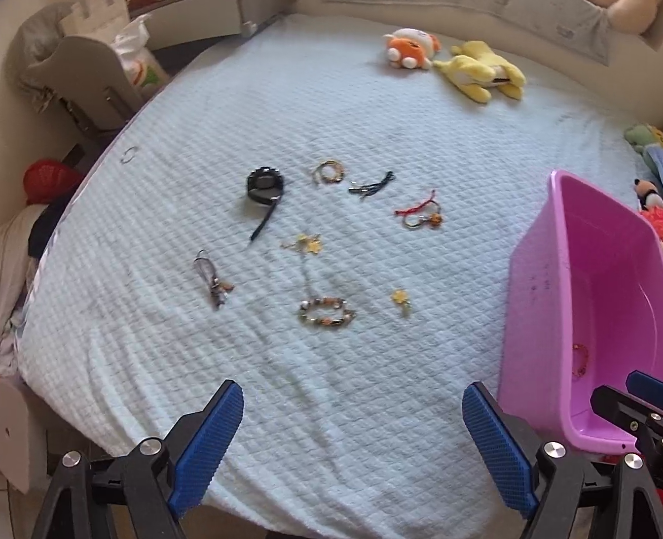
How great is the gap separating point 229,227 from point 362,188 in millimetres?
240

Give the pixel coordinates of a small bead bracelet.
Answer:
(328, 170)

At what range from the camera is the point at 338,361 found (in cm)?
40.7

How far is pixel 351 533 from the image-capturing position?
300mm

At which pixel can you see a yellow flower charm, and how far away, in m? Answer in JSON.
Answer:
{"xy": [400, 297], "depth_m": 0.443}

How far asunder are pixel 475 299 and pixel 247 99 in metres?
0.69

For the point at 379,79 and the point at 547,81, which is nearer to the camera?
the point at 379,79

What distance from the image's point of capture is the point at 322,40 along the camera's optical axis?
0.83 metres

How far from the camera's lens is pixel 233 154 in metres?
0.59

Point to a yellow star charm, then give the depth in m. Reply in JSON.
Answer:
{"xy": [310, 246], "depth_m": 0.487}

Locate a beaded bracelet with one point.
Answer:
(327,312)

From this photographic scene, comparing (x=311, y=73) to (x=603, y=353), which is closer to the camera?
(x=603, y=353)

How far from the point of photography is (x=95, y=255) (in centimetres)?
50.7

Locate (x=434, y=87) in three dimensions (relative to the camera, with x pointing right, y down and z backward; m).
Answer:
(0.261, -0.492, -0.695)

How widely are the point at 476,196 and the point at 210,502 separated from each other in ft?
2.22

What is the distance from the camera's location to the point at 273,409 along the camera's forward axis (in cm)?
38.2

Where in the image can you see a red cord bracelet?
(419, 211)

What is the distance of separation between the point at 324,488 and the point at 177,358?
28.1cm

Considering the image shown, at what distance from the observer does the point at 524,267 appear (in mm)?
396

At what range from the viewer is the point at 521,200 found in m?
0.53

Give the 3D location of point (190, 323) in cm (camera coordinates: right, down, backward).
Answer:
(-21.7, 7.8, -43.6)

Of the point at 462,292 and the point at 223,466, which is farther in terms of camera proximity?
the point at 462,292

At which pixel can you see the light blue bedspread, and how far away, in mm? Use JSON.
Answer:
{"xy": [303, 393], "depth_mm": 388}
